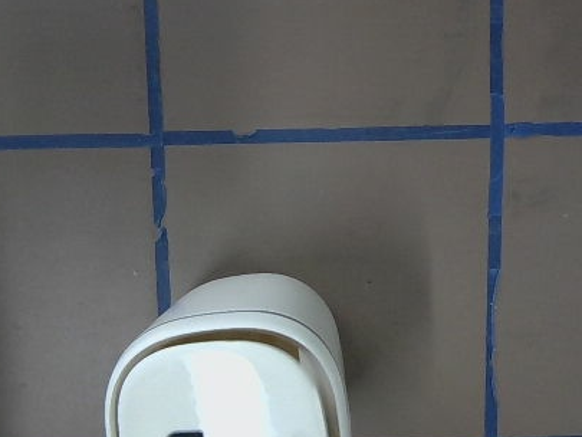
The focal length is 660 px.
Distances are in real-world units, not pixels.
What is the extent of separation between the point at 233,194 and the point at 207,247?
0.04 m

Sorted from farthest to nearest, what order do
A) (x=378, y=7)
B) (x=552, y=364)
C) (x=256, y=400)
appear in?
(x=552, y=364) > (x=378, y=7) > (x=256, y=400)

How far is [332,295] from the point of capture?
49.1 centimetres

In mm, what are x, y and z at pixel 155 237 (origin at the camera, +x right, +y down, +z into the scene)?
(-97, 14, 494)

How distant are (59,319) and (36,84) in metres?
0.17

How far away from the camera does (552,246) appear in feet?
1.55

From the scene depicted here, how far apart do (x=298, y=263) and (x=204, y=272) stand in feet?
0.22

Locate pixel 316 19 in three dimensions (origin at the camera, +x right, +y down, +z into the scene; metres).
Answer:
(0.018, -0.139, 0.459)

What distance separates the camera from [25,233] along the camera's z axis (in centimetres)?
50.0

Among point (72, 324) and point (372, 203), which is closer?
point (372, 203)

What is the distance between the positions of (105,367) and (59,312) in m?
0.05

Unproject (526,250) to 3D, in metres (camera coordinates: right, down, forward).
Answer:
(0.173, 0.024, 0.475)

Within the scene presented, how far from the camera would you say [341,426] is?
0.37 metres

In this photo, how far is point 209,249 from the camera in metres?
0.49

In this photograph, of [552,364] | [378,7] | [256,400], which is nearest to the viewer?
[256,400]

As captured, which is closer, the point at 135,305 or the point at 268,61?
the point at 268,61

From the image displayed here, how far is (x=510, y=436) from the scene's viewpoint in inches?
19.64

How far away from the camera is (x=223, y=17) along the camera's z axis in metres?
0.46

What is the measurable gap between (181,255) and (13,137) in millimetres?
143

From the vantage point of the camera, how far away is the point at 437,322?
0.49 m

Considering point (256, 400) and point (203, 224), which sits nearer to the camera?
point (256, 400)

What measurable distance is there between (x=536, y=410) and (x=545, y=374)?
29 mm

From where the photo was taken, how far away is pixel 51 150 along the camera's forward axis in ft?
1.60
